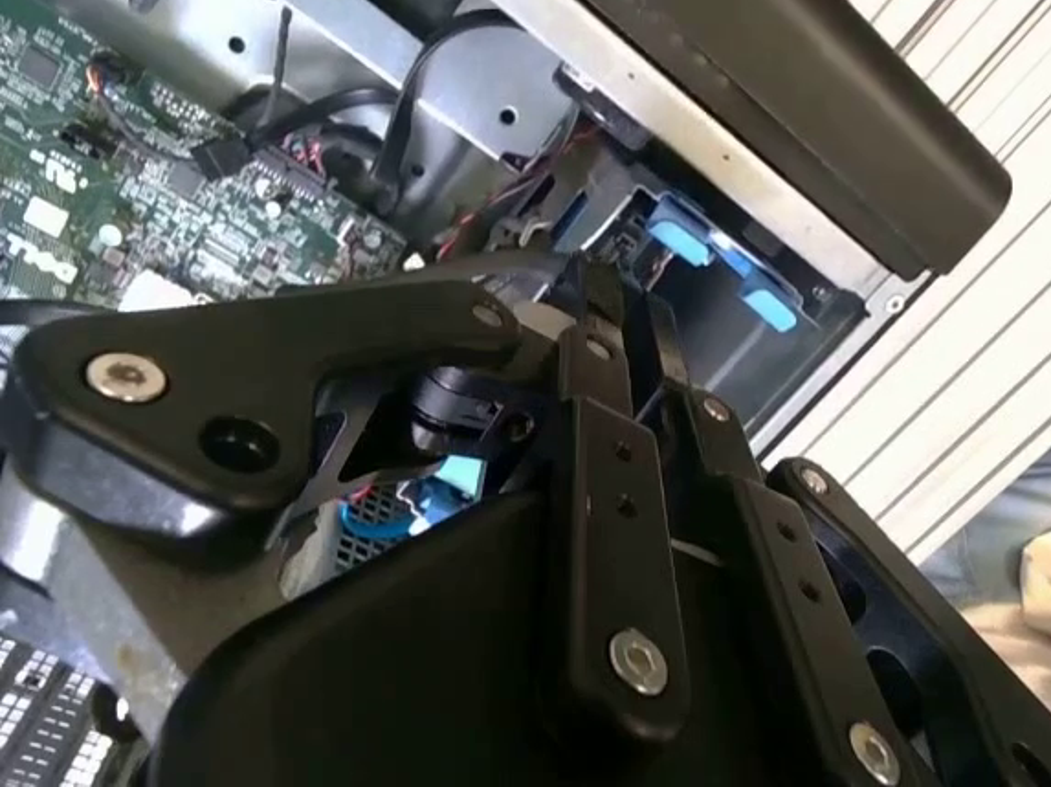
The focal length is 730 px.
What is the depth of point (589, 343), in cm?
12.3
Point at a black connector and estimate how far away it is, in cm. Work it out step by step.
Pixel: (217, 158)
Endpoints: (195, 164), (252, 150)
Size in the image = sqrt((252 - 195)^2 + (164 - 150)^2) = 59 px
Actual size ≈ 2.0 cm
Distance = focal length * actual size / size in the image = 730 * 2.0 / 59 = 24.7 cm
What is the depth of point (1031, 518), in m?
0.713
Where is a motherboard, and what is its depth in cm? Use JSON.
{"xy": [107, 217], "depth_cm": 29.0}
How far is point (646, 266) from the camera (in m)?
0.191
